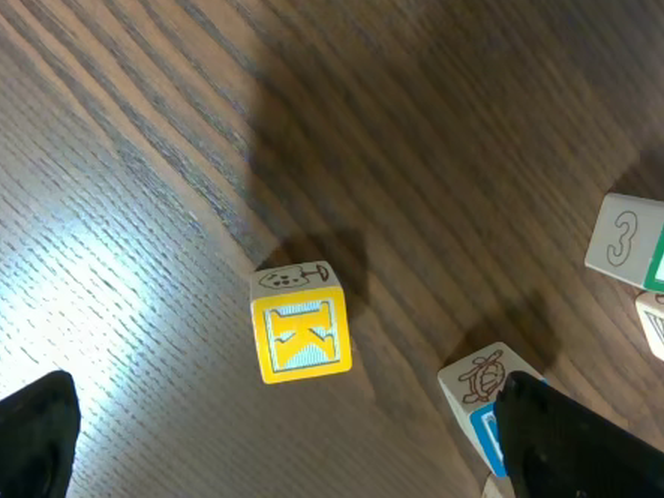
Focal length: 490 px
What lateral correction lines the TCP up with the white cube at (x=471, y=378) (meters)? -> 0.072 meters to the right
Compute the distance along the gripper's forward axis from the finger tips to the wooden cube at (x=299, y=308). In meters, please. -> 0.057 meters
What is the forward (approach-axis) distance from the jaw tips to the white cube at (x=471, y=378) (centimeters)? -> 6.9 centimeters
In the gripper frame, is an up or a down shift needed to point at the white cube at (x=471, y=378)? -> Down
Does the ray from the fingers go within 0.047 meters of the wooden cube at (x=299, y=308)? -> Yep
